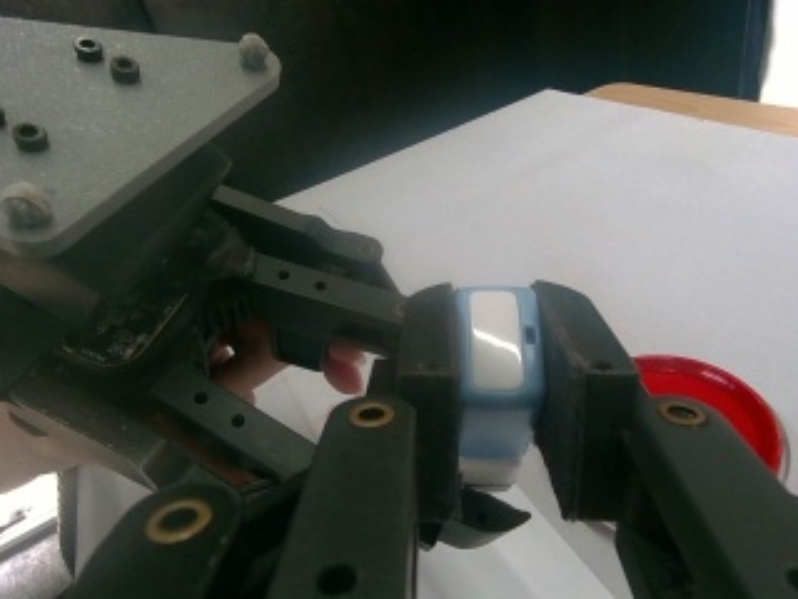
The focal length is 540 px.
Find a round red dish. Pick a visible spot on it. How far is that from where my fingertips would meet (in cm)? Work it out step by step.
Where the fingertips would meet: pixel (488, 330), depth ≈ 11.2 cm
Round red dish: pixel (677, 375), depth ≈ 21.9 cm
Ahead = object depth − fingertip depth = 21.9 − 11.2 = 10.7 cm
Right of the fingertips ≈ 8.5 cm
Down from the fingertips ≈ 2.5 cm
Distance = √(ahead² + right² + down²) = √(10.7² + 8.5² + 2.5²) = 13.9 cm
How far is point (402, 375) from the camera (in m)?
0.07
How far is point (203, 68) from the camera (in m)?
0.10
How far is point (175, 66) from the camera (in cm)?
9.8
